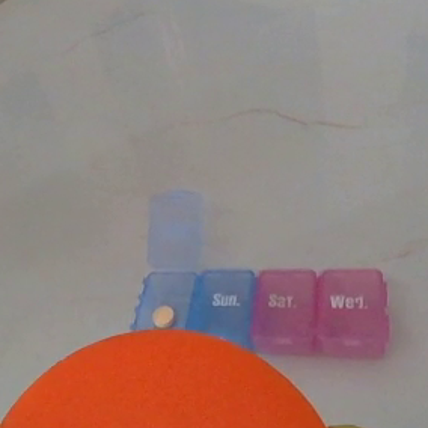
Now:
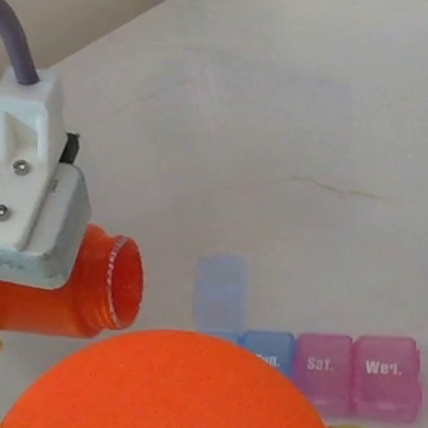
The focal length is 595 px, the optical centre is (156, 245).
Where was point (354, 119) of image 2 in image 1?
[319, 47]
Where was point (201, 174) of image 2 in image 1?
[158, 109]
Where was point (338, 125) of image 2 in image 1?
[301, 53]
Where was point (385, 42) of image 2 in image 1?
out of view
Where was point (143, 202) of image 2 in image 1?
[98, 142]
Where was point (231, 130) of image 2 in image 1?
[189, 63]
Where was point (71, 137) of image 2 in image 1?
moved
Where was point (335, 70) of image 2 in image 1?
out of view
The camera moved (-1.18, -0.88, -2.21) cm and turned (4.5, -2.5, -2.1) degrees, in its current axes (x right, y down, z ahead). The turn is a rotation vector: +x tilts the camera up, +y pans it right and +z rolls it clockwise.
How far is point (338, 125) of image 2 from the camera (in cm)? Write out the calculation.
Match in image 1: (301, 53)
Lens distortion: small
Corrected for the turn = (301, 53) rotated by (-4.5, 2.5, 2.1) degrees = (331, 107)
Disparity in y = 107 - 125 = -18 px
Pixels from centre = 107 - 245 = -138 px
Depth = (focal length * move down - pixels from centre * move ahead) / disparity = (595 * (-0.88) - (-138) * (-2.21)) / (-18) = (-523.6 - 304.98) / (-18) = -828.58 / (-18) = 46.0 cm
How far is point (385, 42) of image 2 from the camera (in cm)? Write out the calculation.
Match in image 1: out of view, so can't triangulate
Depth ~ 54.4 cm
